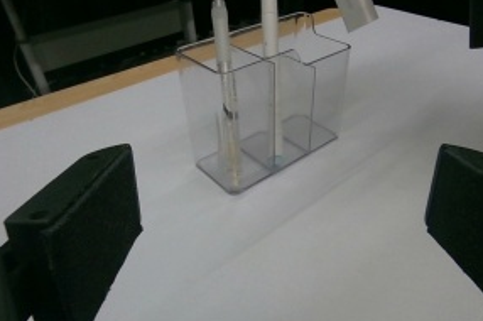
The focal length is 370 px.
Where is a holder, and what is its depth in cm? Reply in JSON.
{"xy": [284, 92], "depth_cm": 26.6}
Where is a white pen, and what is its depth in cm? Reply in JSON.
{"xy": [228, 117], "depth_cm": 24.8}
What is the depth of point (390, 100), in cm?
40.0
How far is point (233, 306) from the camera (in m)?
0.21
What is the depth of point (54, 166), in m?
0.33
